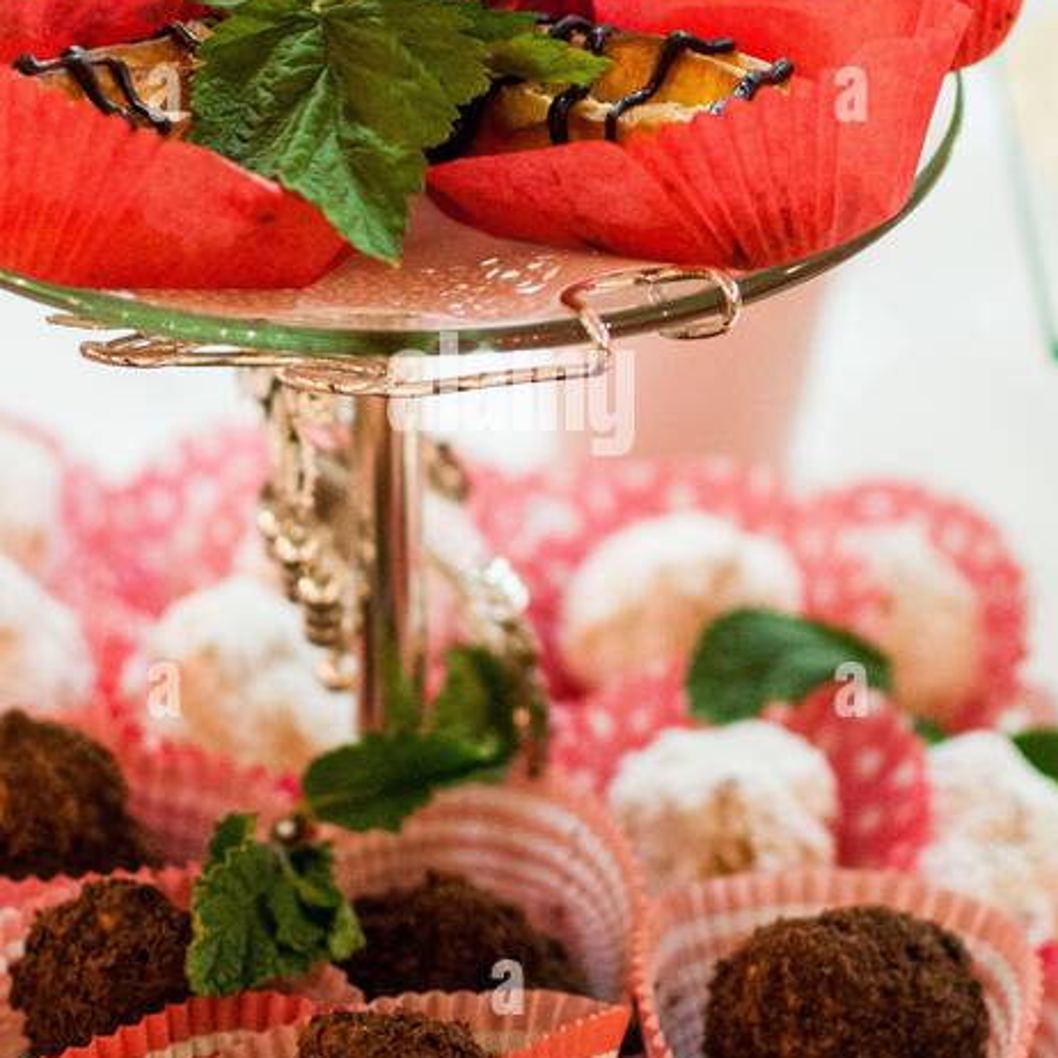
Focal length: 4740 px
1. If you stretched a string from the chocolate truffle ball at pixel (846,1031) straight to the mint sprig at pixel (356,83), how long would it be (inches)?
Looks like 5.5 in.
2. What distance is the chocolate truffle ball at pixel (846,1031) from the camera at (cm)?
Its depth is about 60.7 cm.
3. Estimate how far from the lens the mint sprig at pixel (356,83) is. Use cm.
56.0 cm or so.
